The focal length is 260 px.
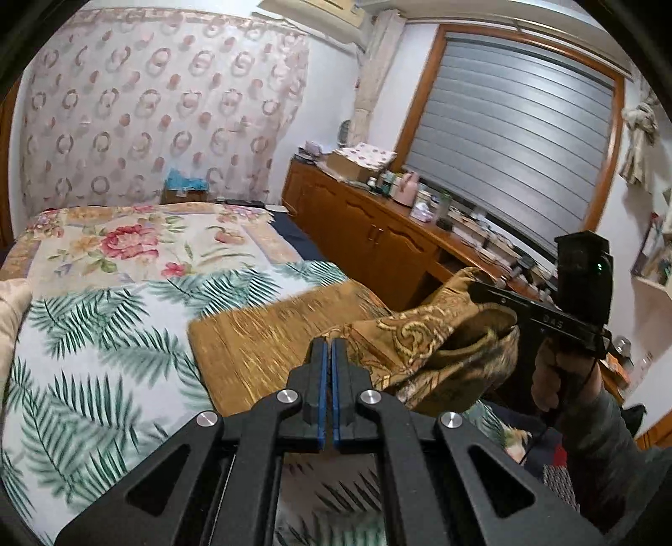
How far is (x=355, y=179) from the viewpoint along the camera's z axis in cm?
161.7

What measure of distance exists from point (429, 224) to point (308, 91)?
144.0 cm

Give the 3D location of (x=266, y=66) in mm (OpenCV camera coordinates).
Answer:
(-459, -1575, 1365)

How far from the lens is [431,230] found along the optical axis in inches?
50.40

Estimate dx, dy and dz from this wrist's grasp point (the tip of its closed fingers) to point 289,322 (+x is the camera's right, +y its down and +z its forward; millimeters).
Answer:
(-47, 12, 173)

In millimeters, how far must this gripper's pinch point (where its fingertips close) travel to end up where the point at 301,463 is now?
142

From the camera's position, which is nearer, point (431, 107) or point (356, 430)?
point (356, 430)

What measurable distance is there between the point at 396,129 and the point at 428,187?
1.732 feet

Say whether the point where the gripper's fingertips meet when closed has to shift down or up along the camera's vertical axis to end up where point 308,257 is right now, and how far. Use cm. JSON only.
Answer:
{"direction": "up", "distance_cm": 14.3}

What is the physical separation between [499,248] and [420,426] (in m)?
1.519

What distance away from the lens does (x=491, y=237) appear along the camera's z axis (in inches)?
50.21

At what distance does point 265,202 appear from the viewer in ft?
6.711

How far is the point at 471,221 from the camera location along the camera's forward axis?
1.401 m

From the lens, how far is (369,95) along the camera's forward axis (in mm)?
1669

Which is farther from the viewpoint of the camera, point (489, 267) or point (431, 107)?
point (431, 107)

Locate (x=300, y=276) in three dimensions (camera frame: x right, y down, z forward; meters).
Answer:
(-0.048, -0.011, 0.440)

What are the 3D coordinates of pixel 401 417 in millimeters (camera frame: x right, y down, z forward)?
(21, 39, 67)

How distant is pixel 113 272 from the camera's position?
0.603 m

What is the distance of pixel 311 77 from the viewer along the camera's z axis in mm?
1601

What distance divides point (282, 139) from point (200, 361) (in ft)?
6.692

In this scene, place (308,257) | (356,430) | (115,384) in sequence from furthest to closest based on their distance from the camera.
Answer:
1. (308,257)
2. (115,384)
3. (356,430)

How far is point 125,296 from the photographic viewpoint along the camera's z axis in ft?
0.858

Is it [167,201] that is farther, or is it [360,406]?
[167,201]

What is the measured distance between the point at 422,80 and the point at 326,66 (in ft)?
2.597

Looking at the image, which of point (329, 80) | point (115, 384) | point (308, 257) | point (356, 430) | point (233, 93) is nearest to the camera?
point (356, 430)

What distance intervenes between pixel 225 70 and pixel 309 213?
128.7 cm

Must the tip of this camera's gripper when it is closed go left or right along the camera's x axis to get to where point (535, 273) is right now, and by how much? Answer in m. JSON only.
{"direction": "right", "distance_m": 1.084}
